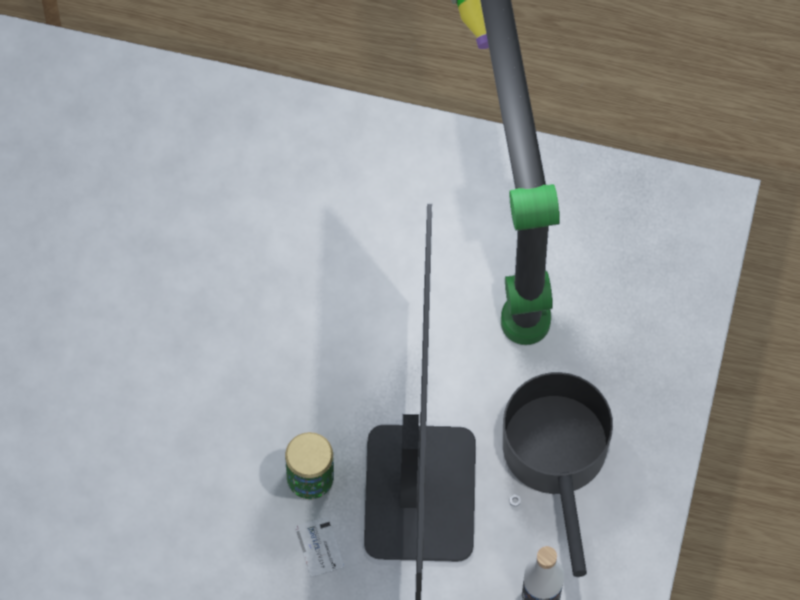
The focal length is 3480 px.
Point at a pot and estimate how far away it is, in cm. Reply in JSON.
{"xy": [558, 442], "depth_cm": 543.5}
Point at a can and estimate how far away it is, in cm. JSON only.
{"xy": [309, 465], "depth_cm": 530.5}
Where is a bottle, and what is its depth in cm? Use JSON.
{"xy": [543, 577], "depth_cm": 517.1}
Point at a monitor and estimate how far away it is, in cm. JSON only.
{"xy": [402, 478], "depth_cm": 525.9}
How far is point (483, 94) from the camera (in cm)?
658.9
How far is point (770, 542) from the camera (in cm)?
625.5
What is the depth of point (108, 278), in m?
5.538
